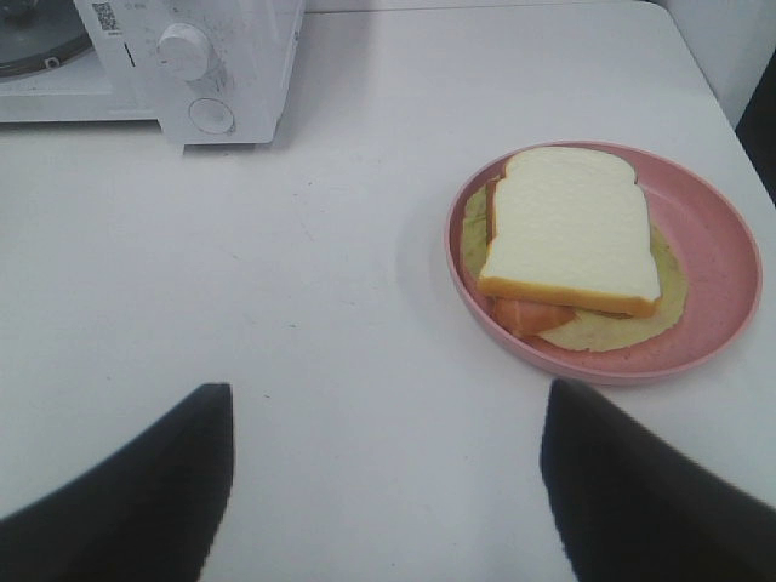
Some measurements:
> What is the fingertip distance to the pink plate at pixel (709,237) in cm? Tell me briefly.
39.8 cm in a straight line.
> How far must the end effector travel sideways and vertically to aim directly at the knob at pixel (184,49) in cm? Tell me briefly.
About 13.8 cm to the left and 6.4 cm up.
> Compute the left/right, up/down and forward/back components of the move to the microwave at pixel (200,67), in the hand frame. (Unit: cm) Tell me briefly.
The fingertips need to go 13.0 cm to the left, 5.1 cm up and 37.2 cm forward.
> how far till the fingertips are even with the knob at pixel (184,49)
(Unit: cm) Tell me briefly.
It's 36.5 cm.
